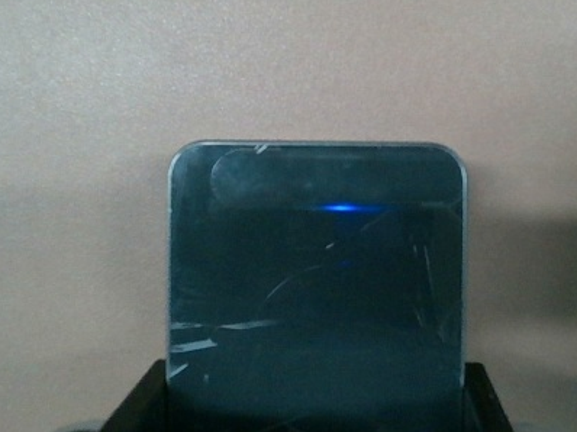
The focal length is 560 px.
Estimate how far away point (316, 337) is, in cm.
13.7
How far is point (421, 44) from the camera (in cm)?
16.6
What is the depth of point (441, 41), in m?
0.17
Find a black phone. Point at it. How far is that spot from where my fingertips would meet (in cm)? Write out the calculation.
Where the fingertips would meet: at (323, 384), depth ≈ 16.4 cm
Black phone: at (319, 264), depth ≈ 13.7 cm
Ahead = object depth - fingertip depth = 13.7 - 16.4 = -2.7 cm
Right of the fingertips ≈ 0.1 cm
Down from the fingertips ≈ -3.9 cm
Distance = sqrt(ahead^2 + right^2 + down^2) = sqrt((-2.7)^2 + 0.1^2 + (-3.9)^2) = 4.7 cm
